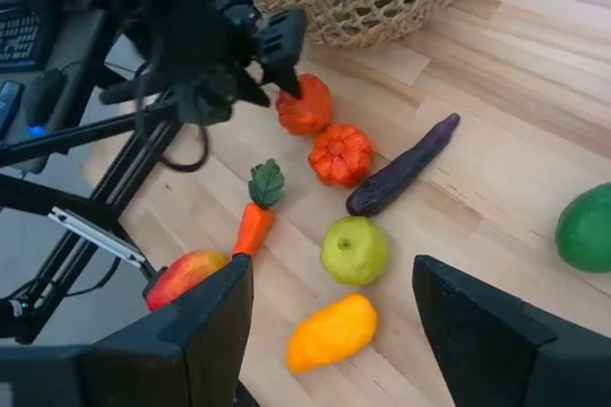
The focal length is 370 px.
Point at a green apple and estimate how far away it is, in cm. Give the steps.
Pixel: (355, 250)
Edge pixels: (354, 216), (354, 284)
Apparent size = 284 - 216 = 68 px
Physical size ~ 7.1 cm
Depth = focal length * physical size / apparent size = 370 * 7.1 / 68 = 38.6 cm
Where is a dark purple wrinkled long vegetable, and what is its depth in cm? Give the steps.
Pixel: (386, 184)
Edge pixels: (398, 157), (415, 178)
Apparent size = sqrt((415 - 398)**2 + (178 - 157)**2) = 27 px
Physical size ~ 3.1 cm
Depth = focal length * physical size / apparent size = 370 * 3.1 / 27 = 42.5 cm
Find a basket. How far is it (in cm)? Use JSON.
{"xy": [350, 23], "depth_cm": 39.5}
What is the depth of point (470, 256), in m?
0.385
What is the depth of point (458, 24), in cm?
45.6
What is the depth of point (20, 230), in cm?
232.5
